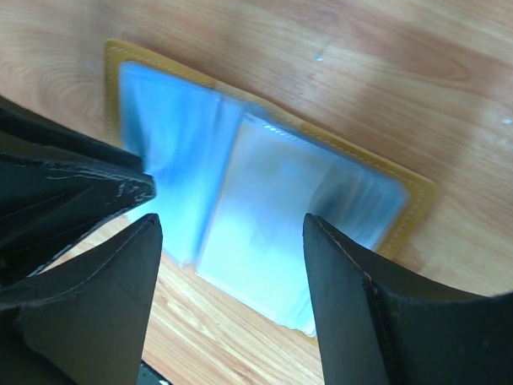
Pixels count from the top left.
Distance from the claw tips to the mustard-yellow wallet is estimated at 0.030 meters.
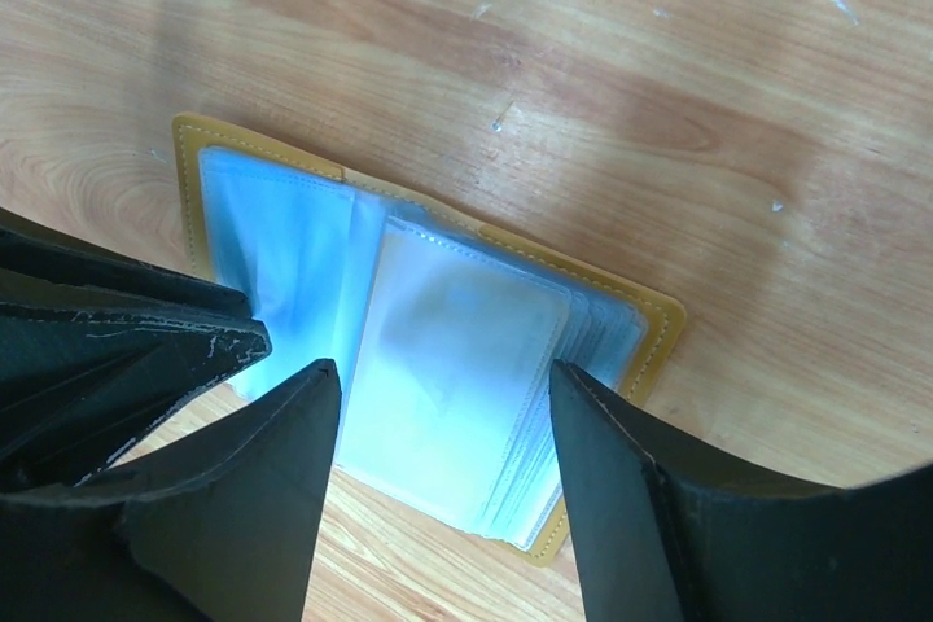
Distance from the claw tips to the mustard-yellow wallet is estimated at 0.026 meters.
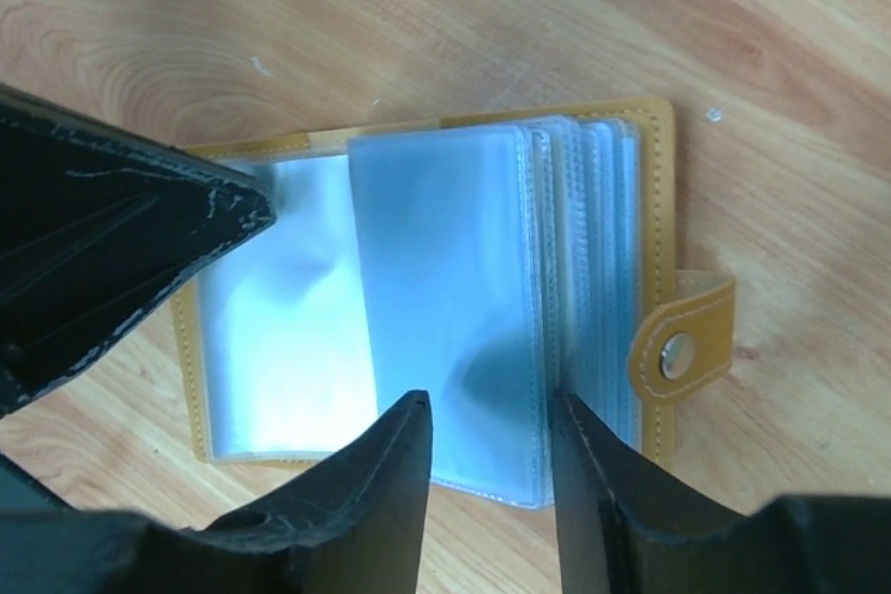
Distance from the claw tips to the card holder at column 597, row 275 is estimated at 0.045 meters.
